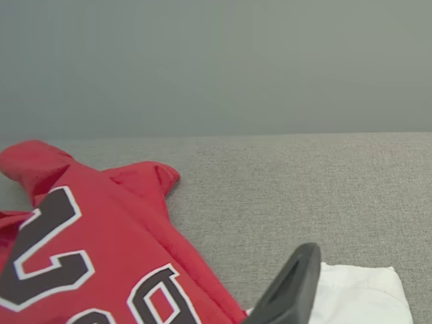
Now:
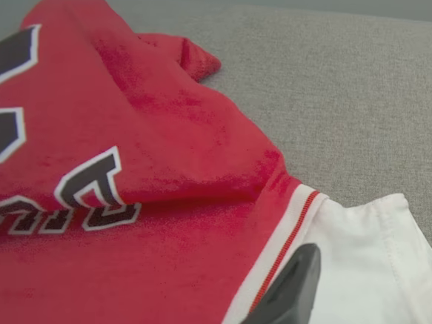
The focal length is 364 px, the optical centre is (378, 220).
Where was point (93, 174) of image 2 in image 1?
moved
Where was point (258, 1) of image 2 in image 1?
[211, 130]
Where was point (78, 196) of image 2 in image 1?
moved
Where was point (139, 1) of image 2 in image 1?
[102, 143]
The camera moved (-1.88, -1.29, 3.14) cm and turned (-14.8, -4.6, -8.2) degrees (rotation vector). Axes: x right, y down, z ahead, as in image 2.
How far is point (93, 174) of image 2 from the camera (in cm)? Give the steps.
Match in image 1: it moved, so can't triangulate
Depth ≈ 15.6 cm
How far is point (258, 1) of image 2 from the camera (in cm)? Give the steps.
Match in image 1: (211, 130)
Lens distortion: small
Without the rotation = (211, 130) rotated by (14.8, 4.6, 8.2) degrees = (251, 2)
Shift in x = 251 − 258 = -7 px, too small to triangulate
Depth ≈ 54.2 cm
